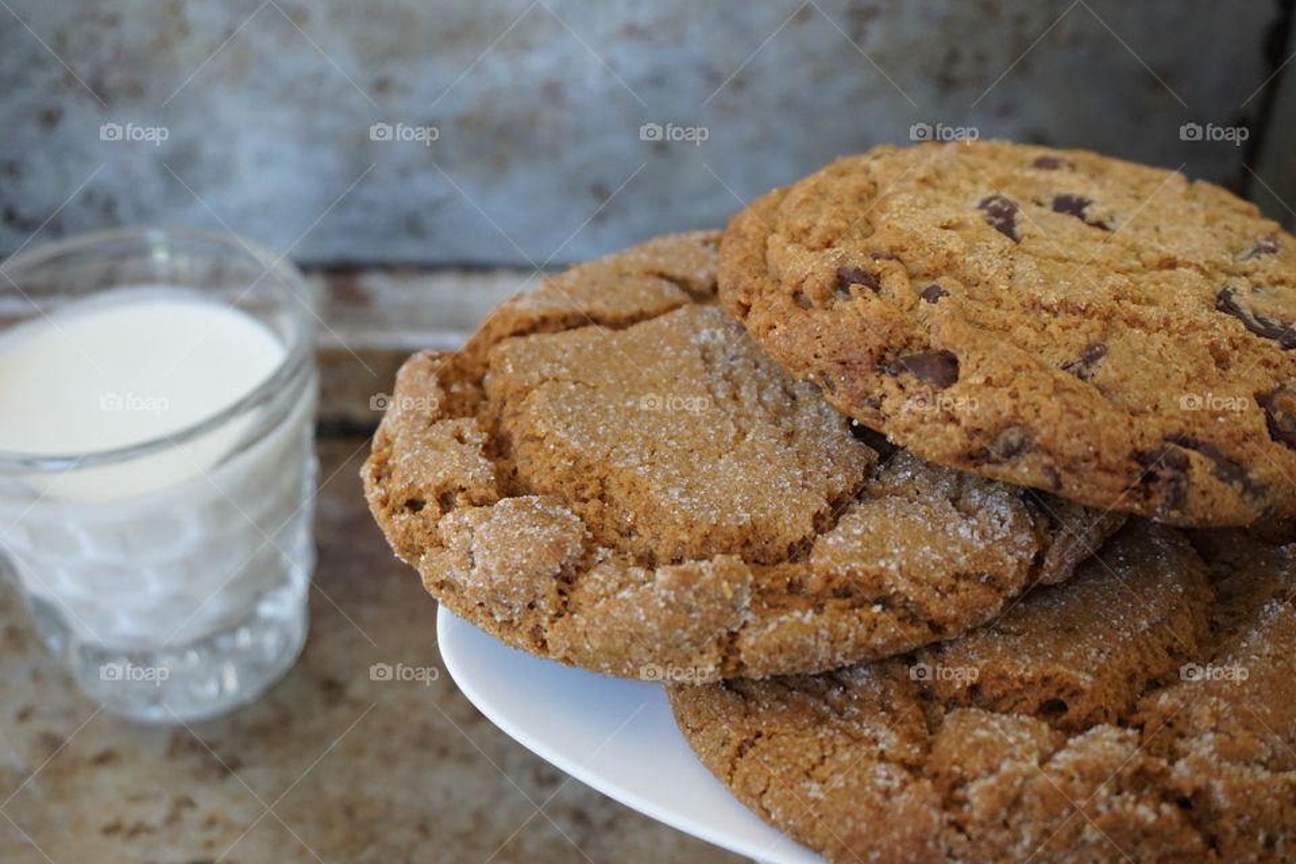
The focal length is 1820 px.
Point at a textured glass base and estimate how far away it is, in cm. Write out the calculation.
Pixel: (186, 666)
Edge pixels: (73, 677), (300, 650)
Span in pixels = √((300 - 73)² + (677 - 650)²) = 229 px
True span ≈ 4.4 cm
Distance = focal length × true span / span in pixels = 1820 × 4.4 / 229 = 35.0 cm
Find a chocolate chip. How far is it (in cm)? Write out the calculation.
Pixel: (1219, 463)
Edge pixels: (1176, 435), (1258, 492)
Span in pixels = √((1258 - 1176)² + (492 - 435)²) = 100 px
True span ≈ 1.3 cm
Distance = focal length × true span / span in pixels = 1820 × 1.3 / 100 = 23.7 cm
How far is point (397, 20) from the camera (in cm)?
36.8
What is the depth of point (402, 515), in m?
0.258
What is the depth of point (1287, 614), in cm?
25.4
